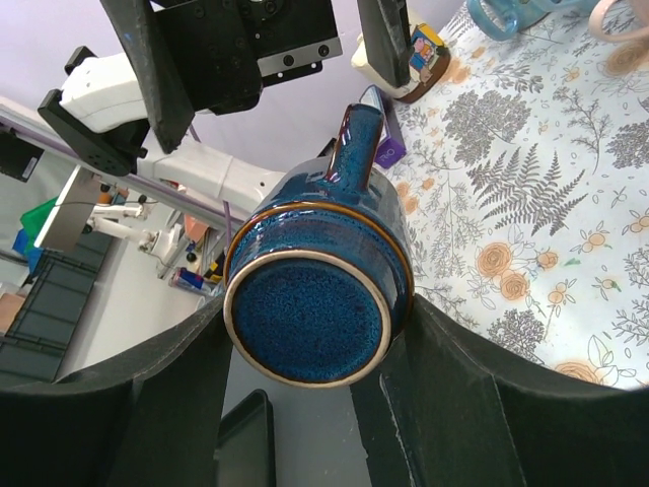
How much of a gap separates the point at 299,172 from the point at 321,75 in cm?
69.3

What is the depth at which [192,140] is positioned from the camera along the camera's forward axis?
1.752ft

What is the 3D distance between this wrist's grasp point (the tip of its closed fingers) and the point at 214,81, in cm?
13.7

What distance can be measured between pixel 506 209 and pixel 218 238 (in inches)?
34.39

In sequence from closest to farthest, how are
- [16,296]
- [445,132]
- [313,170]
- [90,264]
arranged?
[313,170] → [445,132] → [16,296] → [90,264]

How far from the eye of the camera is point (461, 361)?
83 millimetres

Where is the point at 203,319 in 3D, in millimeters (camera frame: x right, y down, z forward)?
(-34, 20, 112)

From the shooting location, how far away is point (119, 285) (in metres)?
2.66

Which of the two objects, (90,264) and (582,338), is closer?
(582,338)

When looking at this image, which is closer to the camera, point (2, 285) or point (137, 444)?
point (137, 444)

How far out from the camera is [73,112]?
1.406 feet

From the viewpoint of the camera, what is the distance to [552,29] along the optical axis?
1.602 feet

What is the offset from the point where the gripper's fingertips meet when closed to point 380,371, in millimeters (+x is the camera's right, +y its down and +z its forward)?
(69, 131, 335)

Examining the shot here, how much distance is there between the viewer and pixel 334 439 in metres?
0.50

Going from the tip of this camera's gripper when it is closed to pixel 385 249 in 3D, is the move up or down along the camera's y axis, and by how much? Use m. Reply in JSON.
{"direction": "up", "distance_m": 0.019}

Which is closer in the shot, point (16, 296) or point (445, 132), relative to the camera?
point (445, 132)

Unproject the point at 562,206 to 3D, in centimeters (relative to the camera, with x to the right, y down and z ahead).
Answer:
(23.0, -4.0, 38.2)

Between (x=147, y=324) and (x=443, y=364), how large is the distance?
2.84m

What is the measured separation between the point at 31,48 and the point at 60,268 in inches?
84.75

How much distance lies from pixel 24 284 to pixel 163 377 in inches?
123.40

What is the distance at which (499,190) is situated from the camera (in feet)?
1.49

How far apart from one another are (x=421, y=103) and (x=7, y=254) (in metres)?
3.09

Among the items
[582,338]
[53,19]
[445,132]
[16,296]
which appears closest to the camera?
[582,338]

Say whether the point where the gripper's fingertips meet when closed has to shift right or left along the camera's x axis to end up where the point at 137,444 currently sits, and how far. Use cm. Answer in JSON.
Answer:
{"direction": "left", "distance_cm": 3.1}

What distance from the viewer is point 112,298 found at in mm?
2573

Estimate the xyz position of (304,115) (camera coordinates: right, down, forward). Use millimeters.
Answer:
(-42, -274, 821)

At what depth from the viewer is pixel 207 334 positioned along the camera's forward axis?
0.351 ft
